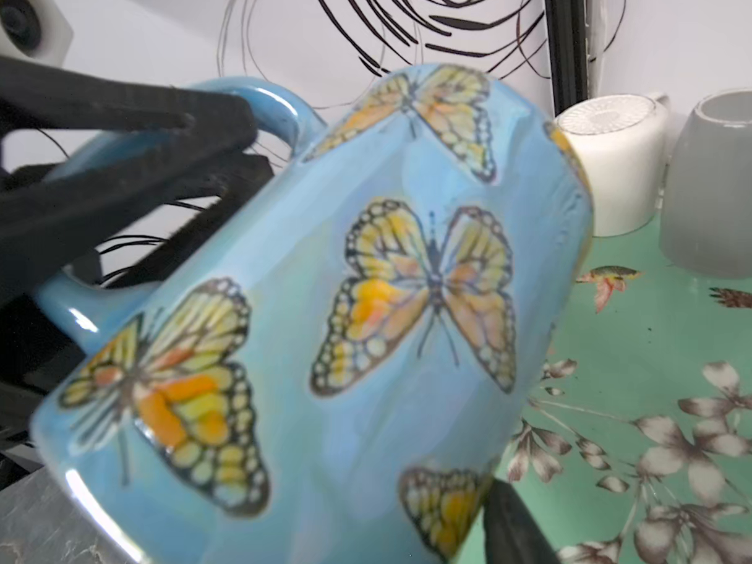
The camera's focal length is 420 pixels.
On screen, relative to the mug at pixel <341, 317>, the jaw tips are lower.
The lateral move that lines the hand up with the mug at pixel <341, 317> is 1.0 cm to the left.
